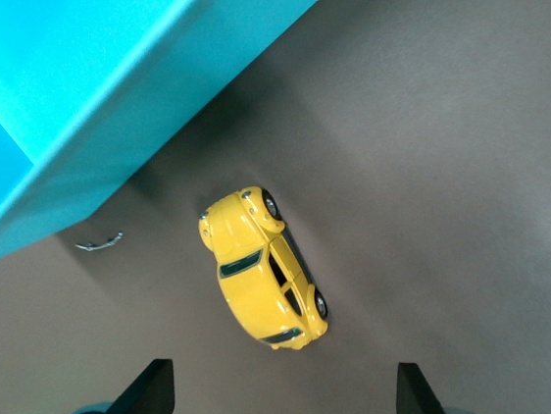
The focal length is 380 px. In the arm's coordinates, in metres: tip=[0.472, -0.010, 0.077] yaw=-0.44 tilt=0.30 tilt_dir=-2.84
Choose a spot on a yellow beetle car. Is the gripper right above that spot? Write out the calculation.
Yellow beetle car: at (273, 296)
Spot straight below the gripper: (317, 311)
Error right in the image ≈ -0.021 m
Error up in the image ≈ 0.016 m
Image right, in the arm's axes = (cos(yaw), sin(yaw)) = (cos(-0.44), sin(-0.44)) = (0.905, -0.426)
Image up, in the arm's axes = (-sin(yaw), cos(yaw)) = (0.426, 0.905)
Move = error right × image right + error up × image up = -0.021 × (0.905, -0.426) + 0.016 × (0.426, 0.905) = (-0.012, 0.023) m
New position = tip + move = (0.472, -0.010) + (-0.012, 0.023) = (0.460, 0.013) m
Distance to move = √((-0.012)² + 0.023²) = 0.026 m
Lined up (within 0.02 m)? 0.026 ≥ 0.02, so no
